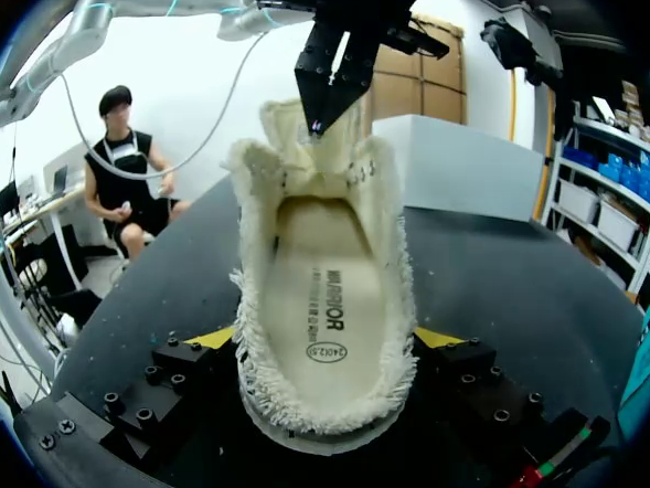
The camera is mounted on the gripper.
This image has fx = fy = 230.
Question: Guess how far the spot at (467, 232) is from the lens. [meters] Reply in plain English.
Answer: Estimated at 0.270 metres.

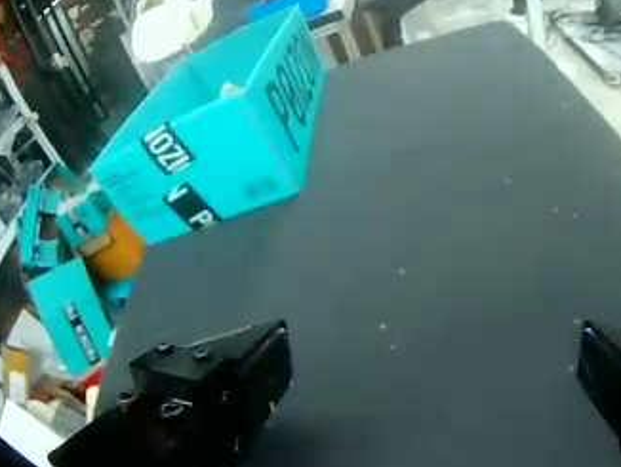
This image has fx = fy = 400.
Question: Guess how far the distant shoebox located at (221, 147) is from the lens. [meters] Reply in plain English.
Answer: Estimated at 0.476 metres.

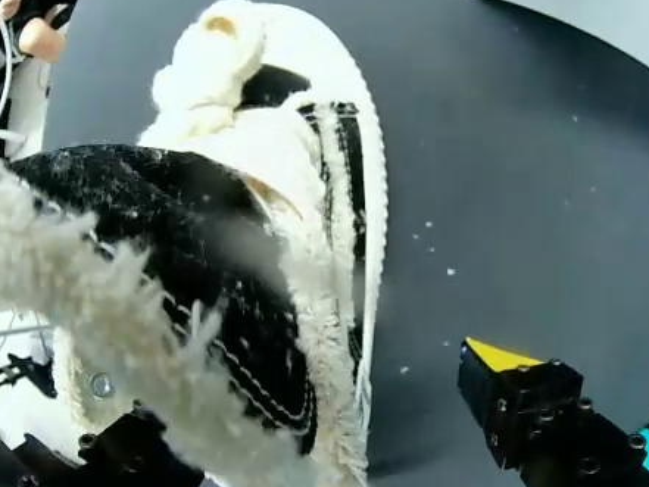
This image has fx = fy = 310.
Question: Guess how far the spot at (433, 221) is from the lens. [meters] Reply in plain English.
Answer: Estimated at 0.148 metres.

